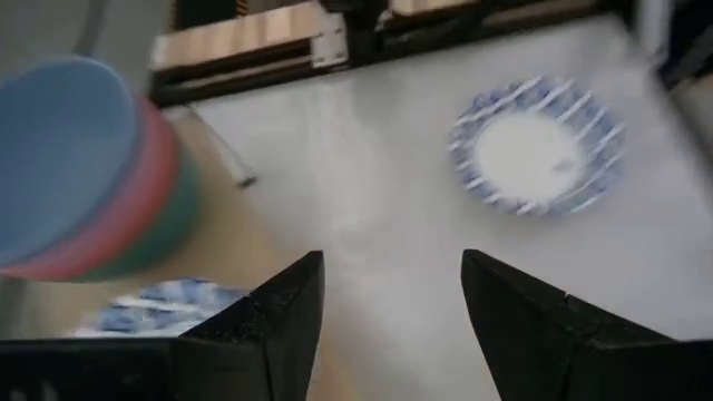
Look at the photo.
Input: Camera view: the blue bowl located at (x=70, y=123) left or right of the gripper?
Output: left
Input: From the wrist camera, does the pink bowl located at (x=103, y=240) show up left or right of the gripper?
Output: left
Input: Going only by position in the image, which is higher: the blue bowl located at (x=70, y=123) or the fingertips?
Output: the blue bowl located at (x=70, y=123)
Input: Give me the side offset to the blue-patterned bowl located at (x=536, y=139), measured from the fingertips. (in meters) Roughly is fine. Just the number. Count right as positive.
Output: 0.22
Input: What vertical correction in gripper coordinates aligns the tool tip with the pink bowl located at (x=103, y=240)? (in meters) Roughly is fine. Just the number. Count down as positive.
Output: 0.04
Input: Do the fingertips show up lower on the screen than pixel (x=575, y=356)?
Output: no
